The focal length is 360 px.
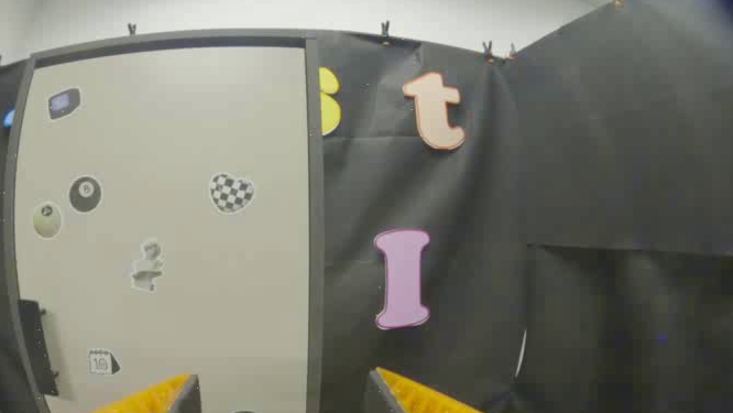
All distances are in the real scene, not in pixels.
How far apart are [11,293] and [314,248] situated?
389 mm

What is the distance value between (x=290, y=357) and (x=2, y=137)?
1.362 metres

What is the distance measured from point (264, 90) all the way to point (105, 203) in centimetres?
23.5

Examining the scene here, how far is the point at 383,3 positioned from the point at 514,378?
1675 mm

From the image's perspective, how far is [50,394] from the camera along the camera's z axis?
261mm

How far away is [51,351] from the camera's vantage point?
27.6 cm

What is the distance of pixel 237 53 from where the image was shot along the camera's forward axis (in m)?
0.384

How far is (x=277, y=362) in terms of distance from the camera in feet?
1.203

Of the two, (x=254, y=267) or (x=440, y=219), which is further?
(x=440, y=219)

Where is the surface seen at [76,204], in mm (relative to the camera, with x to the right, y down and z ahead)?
(-319, -13, 309)

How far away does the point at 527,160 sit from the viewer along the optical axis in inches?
40.40

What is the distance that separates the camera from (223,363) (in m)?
0.348

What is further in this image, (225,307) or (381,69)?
(381,69)

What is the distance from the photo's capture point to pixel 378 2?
132.2 cm

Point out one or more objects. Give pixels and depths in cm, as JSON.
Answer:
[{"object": "shoe cabinet", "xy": [170, 278], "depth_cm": 33.8}, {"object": "dark handle", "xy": [39, 346], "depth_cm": 26.0}, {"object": "black cloth wall", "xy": [549, 223], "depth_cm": 93.2}]

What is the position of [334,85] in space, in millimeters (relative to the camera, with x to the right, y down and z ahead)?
(-84, -448, 1104)

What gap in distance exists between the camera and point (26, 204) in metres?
0.286

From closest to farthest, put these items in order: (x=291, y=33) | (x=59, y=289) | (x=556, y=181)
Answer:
(x=59, y=289) → (x=291, y=33) → (x=556, y=181)
